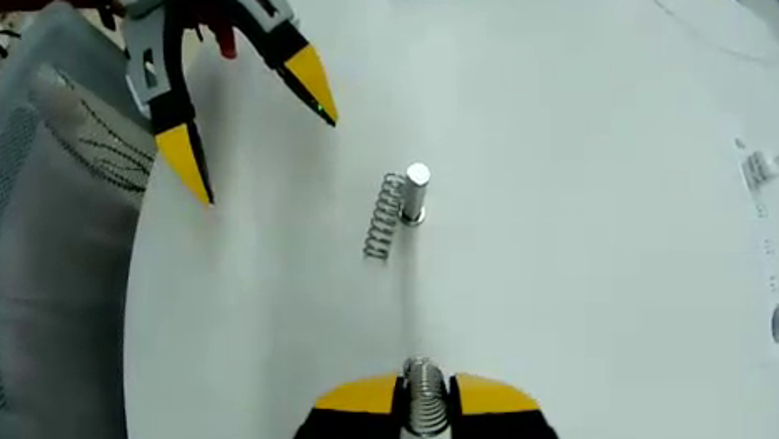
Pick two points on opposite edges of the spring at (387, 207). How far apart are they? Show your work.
Actual span ≈ 5.4 cm
Endpoints: (373, 258), (397, 174)
Span in pixels = √((397 - 373)² + (258 - 174)²) = 87 px
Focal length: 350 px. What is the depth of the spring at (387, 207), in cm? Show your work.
Distance from the camera = focal length · actual span / span in pixels = 350 · 5.4 / 87 = 21.7 cm
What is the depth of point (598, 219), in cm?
23.5
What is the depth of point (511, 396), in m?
0.084
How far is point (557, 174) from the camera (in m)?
0.245
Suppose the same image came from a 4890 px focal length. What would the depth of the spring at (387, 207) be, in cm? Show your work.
Distance from the camera = focal length · actual span / span in pixels = 4890 · 5.4 / 87 = 303.5 cm
